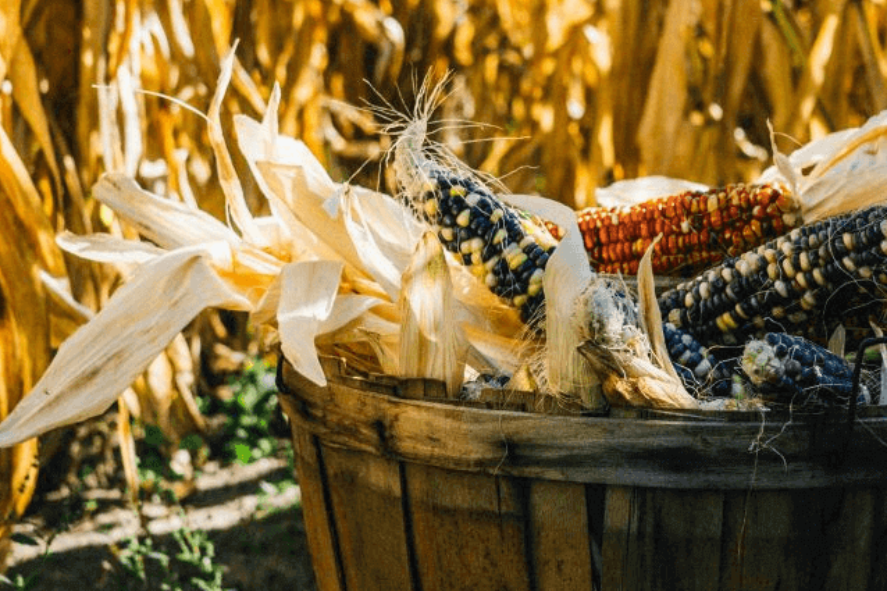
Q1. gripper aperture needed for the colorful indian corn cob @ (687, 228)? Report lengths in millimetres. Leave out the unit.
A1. 40

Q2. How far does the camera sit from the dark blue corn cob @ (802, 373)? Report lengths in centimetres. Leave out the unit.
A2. 84.5

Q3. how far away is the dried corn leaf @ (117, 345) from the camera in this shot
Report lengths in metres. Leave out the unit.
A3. 0.970

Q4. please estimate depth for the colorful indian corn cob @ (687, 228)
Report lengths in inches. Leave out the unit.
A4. 40.2

